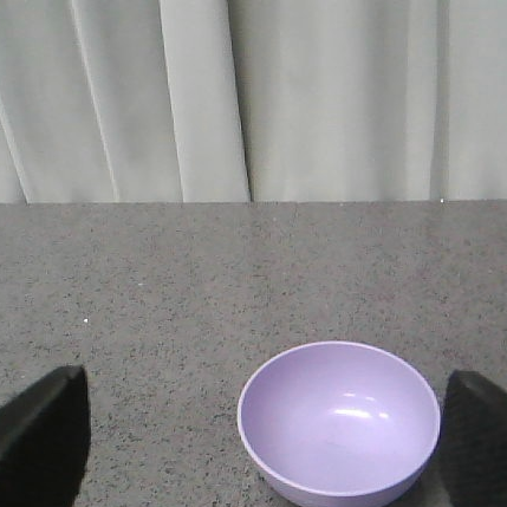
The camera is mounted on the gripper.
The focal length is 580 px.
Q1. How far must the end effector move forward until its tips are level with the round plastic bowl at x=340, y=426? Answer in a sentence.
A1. The forward distance from the fingertips along the tool axis to the round plastic bowl at x=340, y=426 is 10 in.

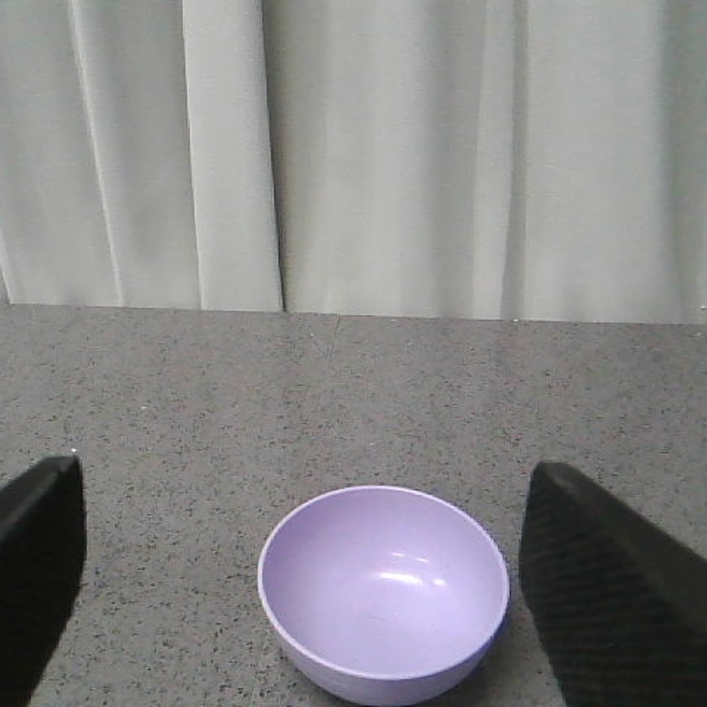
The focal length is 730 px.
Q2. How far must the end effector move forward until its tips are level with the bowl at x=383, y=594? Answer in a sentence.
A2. The forward distance from the fingertips along the tool axis to the bowl at x=383, y=594 is 10 in.

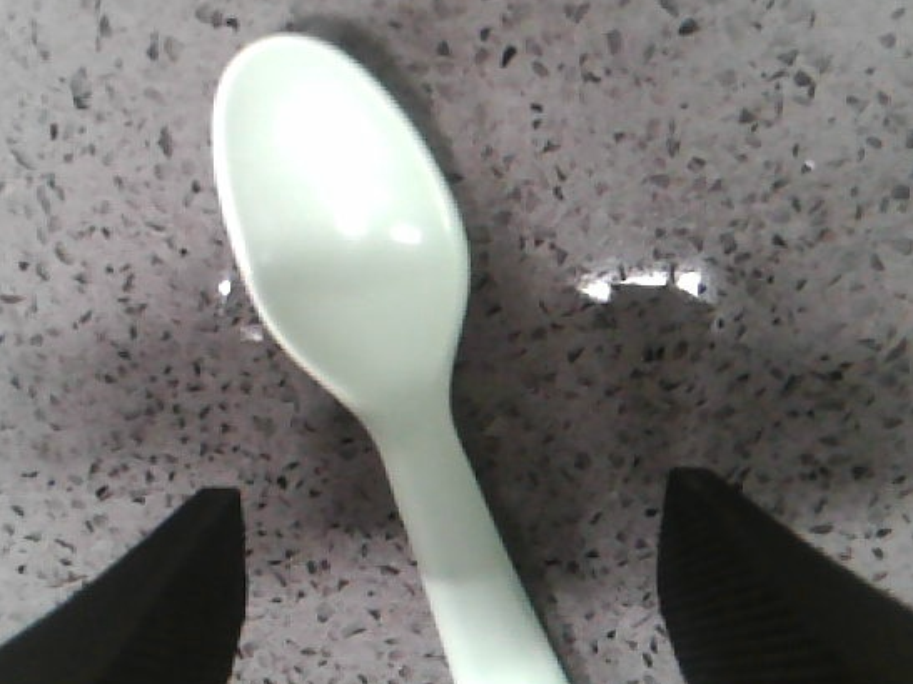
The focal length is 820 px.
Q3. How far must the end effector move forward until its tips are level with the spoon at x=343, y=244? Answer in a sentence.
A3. The forward distance from the fingertips along the tool axis to the spoon at x=343, y=244 is 1 in.

